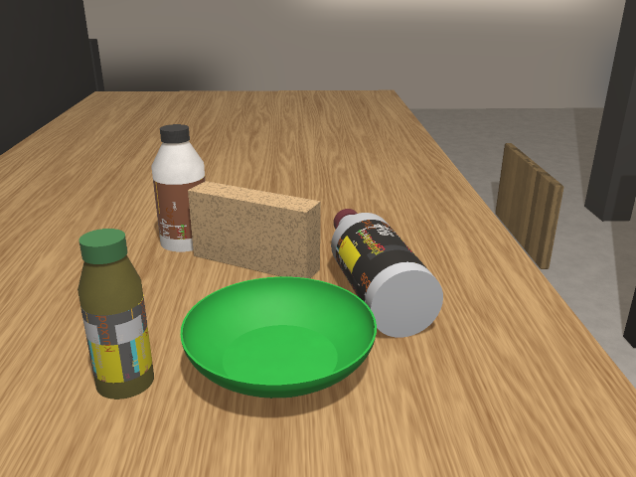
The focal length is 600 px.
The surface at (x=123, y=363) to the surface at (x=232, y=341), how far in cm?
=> around 9.4 cm
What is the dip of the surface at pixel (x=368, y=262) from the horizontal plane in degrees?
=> around 45°
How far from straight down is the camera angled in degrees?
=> around 65°
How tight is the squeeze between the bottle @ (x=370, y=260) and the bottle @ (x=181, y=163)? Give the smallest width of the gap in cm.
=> around 14.2 cm
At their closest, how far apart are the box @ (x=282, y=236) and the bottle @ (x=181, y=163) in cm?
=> around 0.5 cm
